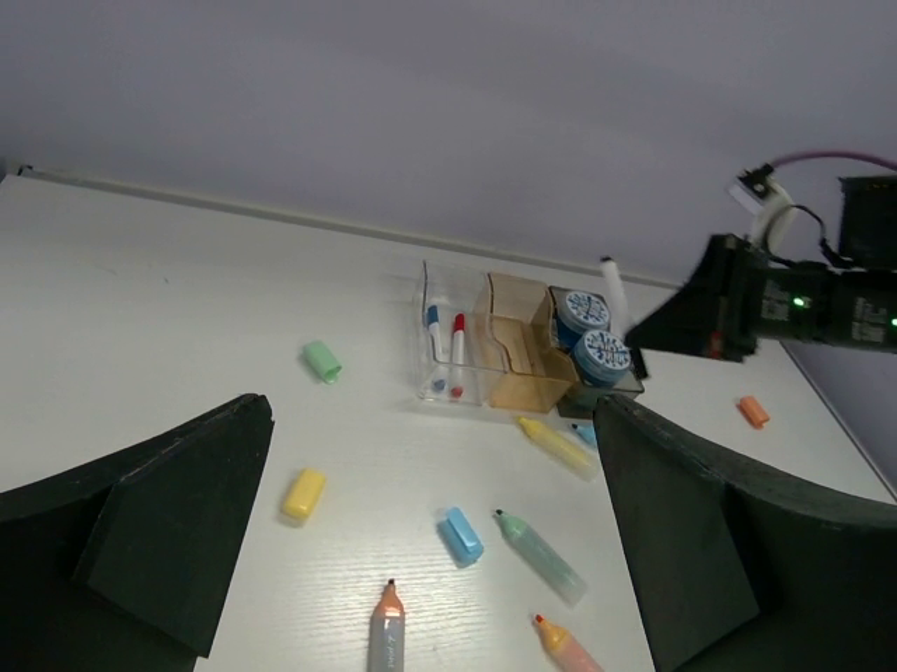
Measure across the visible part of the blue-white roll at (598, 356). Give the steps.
Actual span ≈ 6.0 cm
Edge pixels: (581, 339), (620, 377)
Span in the image = sqrt((620 - 581)^2 + (377 - 339)^2) = 54 px
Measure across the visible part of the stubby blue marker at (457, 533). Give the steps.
Actual span ≈ 4.6 cm
Edge pixels: (446, 513), (474, 561)
Span in the image = sqrt((474 - 446)^2 + (561 - 513)^2) = 56 px
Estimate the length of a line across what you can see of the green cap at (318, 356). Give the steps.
Actual span ≈ 4.4 cm
Edge pixels: (308, 345), (337, 377)
Span in the image = sqrt((337 - 308)^2 + (377 - 345)^2) = 43 px
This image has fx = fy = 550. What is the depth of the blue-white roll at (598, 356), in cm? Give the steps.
Depth = focal length * actual span / span in the image = 550 * 6.0 / 54 = 61.1 cm
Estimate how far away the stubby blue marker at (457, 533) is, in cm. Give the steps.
Depth = focal length * actual span / span in the image = 550 * 4.6 / 56 = 45.2 cm
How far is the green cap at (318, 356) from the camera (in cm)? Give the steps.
Depth = focal length * actual span / span in the image = 550 * 4.4 / 43 = 56.3 cm
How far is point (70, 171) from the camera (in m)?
0.655
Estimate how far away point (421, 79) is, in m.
0.639
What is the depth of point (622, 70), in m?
0.667
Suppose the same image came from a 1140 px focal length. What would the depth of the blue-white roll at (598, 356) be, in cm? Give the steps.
Depth = focal length * actual span / span in the image = 1140 * 6.0 / 54 = 126.7 cm
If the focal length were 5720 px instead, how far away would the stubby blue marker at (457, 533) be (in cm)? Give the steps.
Depth = focal length * actual span / span in the image = 5720 * 4.6 / 56 = 469.9 cm
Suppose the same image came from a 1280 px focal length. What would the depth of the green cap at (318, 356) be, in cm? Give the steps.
Depth = focal length * actual span / span in the image = 1280 * 4.4 / 43 = 131.0 cm
